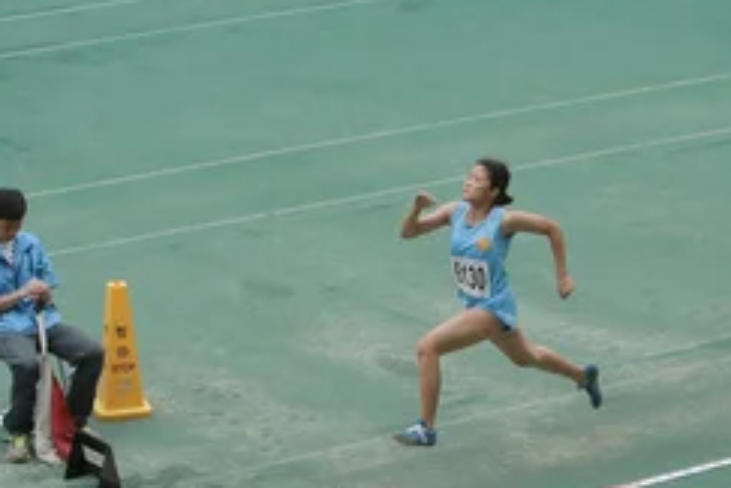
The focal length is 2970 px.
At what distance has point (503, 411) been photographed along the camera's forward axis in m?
15.1

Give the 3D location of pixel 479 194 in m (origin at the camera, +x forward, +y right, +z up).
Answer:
(14.42, 0.55, 0.24)

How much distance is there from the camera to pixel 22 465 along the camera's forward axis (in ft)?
47.5

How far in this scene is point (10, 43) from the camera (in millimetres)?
23734

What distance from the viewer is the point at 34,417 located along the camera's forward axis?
47.4ft

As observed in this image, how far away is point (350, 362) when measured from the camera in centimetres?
1584

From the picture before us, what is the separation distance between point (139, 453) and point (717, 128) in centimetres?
716

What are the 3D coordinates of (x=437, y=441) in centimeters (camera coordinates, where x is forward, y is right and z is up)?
(1461, 35, -97)

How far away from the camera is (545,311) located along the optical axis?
54.6 ft

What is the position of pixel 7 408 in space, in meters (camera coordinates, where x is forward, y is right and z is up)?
(15.21, -1.83, -0.84)

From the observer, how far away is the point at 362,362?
15.8 m

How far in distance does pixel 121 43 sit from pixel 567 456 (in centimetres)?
1006

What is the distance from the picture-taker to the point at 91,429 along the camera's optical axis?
14923mm

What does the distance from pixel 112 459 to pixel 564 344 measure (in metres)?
3.14

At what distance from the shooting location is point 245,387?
15495 mm
